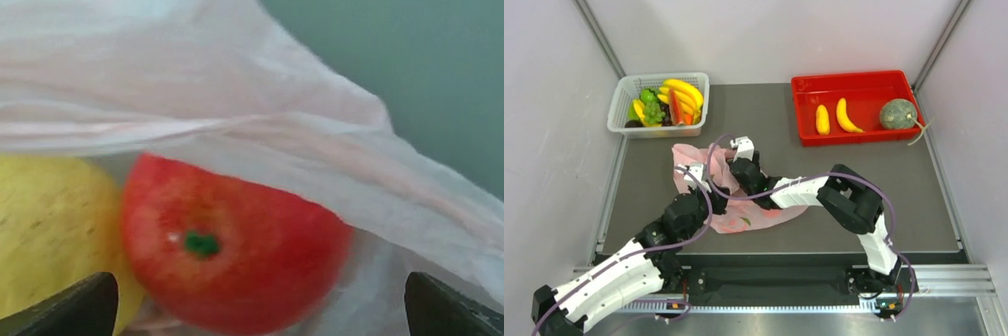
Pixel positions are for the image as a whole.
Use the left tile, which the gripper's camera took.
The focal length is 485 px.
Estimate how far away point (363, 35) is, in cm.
21.3
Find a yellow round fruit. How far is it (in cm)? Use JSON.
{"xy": [20, 239], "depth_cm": 14.6}
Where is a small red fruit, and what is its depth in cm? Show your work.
Location: (228, 244)
Endpoints: (119, 224), (332, 285)
Size in pixels = √((332 − 119)² + (285 − 224)²) = 222 px
Actual size ≈ 7.2 cm
Depth = focal length × actual size / size in pixels = 485 × 7.2 / 222 = 15.7 cm
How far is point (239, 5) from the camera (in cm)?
22.6
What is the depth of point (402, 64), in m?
0.204
